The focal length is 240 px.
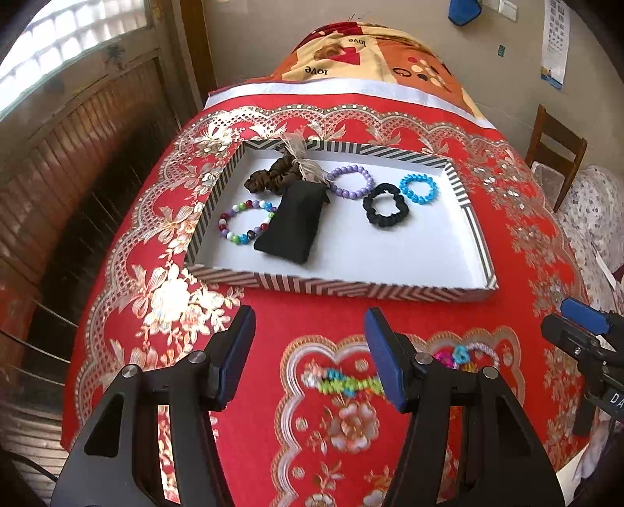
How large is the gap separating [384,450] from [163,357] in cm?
23.3

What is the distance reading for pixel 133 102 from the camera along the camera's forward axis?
0.369 m

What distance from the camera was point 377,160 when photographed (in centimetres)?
34.2

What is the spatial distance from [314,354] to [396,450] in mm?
125

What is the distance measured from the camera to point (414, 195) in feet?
0.998

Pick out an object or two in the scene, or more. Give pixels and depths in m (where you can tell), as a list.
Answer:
- blue bead bracelet [419,187]
- folded patterned blanket [371,51]
- black pouch [293,222]: 0.246 m
- wooden chair [554,156]
- striped tray [250,279]: 0.220 m
- slatted wooden panel [78,156]

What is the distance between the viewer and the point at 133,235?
288 mm

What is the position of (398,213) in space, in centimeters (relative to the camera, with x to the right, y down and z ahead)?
(11.1, -5.2, 28.1)

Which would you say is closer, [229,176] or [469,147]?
[229,176]

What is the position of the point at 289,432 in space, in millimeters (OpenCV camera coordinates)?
(-16, 154, 168)

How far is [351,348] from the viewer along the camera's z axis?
21.0 cm

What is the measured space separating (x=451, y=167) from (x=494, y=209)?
11.0 cm

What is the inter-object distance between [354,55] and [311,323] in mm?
614

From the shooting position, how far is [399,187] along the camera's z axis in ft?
1.047

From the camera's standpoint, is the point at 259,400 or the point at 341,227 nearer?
the point at 259,400

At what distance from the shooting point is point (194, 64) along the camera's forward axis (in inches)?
20.56

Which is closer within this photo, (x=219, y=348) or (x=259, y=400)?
(x=219, y=348)

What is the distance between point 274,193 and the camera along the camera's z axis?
1.029 feet
